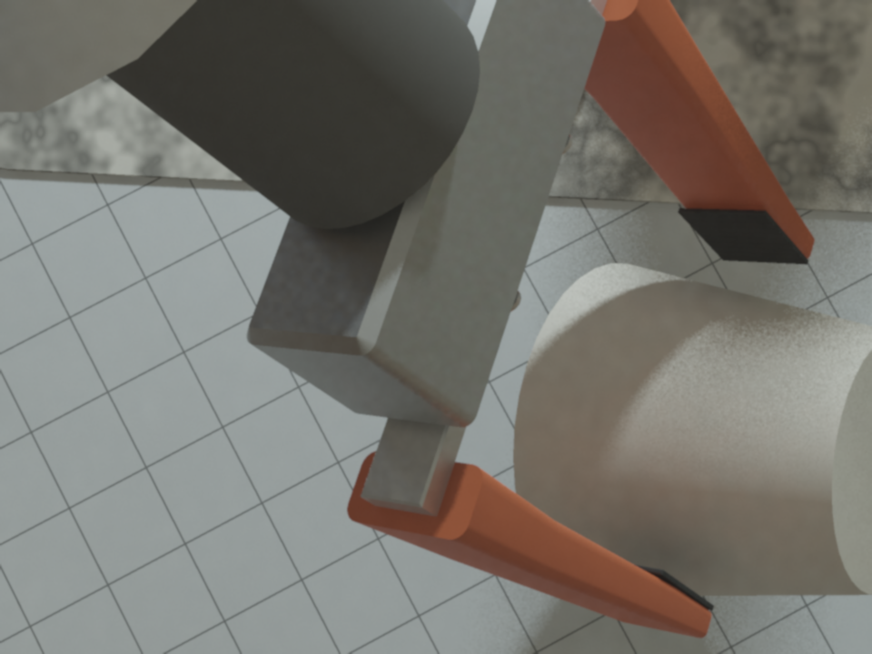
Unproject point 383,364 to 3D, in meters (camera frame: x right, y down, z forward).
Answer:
(-0.009, 0.006, 0.288)

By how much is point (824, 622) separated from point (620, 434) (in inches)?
5.27

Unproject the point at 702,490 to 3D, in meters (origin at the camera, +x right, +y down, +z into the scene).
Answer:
(0.061, 0.038, 0.387)

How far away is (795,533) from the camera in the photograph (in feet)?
1.25

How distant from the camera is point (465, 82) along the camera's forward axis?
0.29m

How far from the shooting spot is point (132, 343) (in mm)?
503

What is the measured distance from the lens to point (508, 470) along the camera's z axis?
1.635 feet

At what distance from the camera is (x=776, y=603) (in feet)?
1.62

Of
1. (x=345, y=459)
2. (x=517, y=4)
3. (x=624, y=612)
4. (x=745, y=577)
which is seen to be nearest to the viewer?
(x=517, y=4)

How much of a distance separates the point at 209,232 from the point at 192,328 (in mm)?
29

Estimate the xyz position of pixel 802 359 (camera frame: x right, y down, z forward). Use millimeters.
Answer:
(84, 7, 386)

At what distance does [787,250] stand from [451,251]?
0.458ft

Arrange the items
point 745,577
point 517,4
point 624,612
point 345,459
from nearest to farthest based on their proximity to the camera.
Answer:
point 517,4 → point 624,612 → point 745,577 → point 345,459

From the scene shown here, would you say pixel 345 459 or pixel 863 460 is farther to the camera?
pixel 345 459

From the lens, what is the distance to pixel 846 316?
1.656 ft

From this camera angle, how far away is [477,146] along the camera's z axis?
30.2cm

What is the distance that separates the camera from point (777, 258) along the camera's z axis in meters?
0.42

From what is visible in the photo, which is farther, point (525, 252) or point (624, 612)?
point (624, 612)

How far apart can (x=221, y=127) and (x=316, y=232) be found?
0.126 ft

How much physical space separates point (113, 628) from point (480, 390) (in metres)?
0.22

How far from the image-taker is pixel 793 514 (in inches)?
14.89

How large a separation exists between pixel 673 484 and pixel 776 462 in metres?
0.03

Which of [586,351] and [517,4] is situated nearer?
[517,4]
